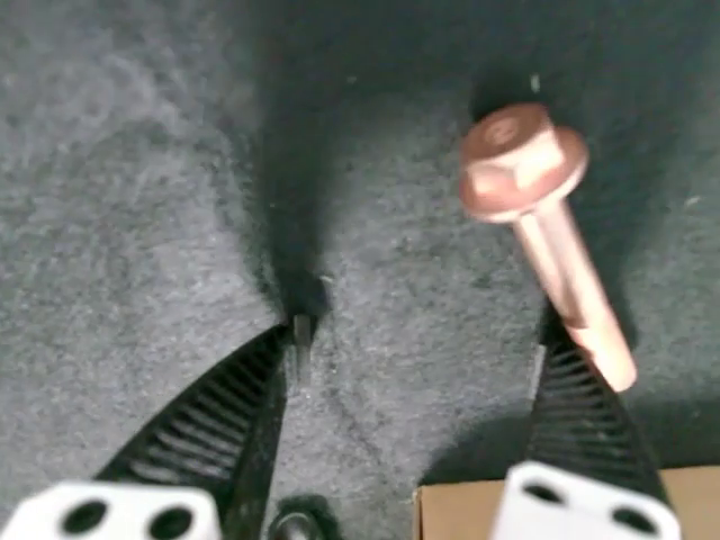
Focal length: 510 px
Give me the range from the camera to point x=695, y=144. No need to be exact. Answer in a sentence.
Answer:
The camera is separated from point x=695, y=144 by 0.09 m.
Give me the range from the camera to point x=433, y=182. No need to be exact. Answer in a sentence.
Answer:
The camera is separated from point x=433, y=182 by 0.10 m.
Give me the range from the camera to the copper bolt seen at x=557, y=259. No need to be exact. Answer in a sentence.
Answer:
The camera is separated from the copper bolt seen at x=557, y=259 by 0.10 m.
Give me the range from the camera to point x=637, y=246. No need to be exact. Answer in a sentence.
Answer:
The camera is separated from point x=637, y=246 by 0.10 m.
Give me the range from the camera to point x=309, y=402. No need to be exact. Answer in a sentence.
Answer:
The camera is separated from point x=309, y=402 by 0.14 m.
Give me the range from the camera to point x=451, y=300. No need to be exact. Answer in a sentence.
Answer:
The camera is separated from point x=451, y=300 by 0.11 m.
